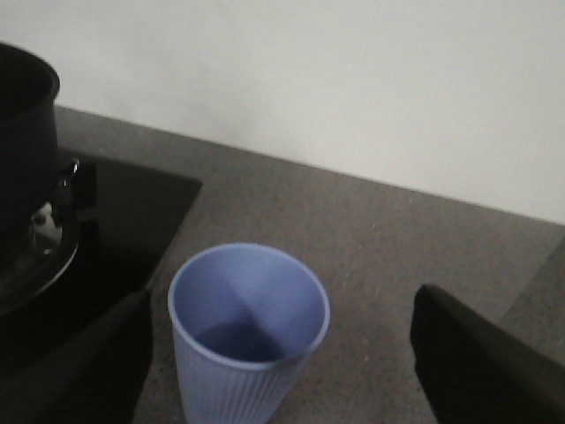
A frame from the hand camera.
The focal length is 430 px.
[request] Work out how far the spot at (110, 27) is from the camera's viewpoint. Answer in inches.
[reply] 19.2 inches
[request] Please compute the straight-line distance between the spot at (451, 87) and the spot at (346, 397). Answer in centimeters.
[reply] 34.6 centimeters
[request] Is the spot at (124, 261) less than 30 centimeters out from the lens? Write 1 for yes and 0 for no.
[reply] 0
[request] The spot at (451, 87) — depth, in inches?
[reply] 19.1 inches
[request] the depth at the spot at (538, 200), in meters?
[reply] 0.558 meters
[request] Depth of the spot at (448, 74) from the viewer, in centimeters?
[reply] 47.6 centimeters
